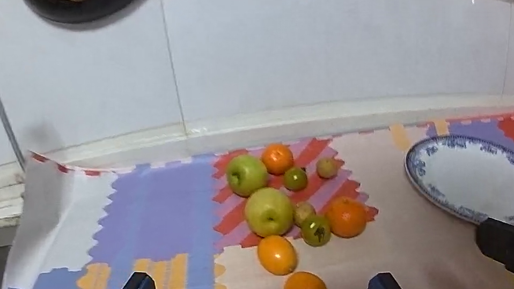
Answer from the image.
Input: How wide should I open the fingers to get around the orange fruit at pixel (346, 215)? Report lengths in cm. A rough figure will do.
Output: The width across the orange fruit at pixel (346, 215) works out to 4 centimeters.
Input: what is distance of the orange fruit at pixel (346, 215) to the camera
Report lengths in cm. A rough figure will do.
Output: The distance from the camera to the orange fruit at pixel (346, 215) is 31 centimeters.
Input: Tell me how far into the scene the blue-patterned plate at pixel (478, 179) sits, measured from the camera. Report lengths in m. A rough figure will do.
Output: The range from the camera to the blue-patterned plate at pixel (478, 179) is 0.38 meters.
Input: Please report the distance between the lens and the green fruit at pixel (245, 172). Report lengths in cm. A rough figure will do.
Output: From the lens, the green fruit at pixel (245, 172) is about 38 centimeters away.
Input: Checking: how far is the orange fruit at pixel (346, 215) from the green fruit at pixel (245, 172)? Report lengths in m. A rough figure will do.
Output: Straight-line distance, the orange fruit at pixel (346, 215) to the green fruit at pixel (245, 172): 0.13 meters.
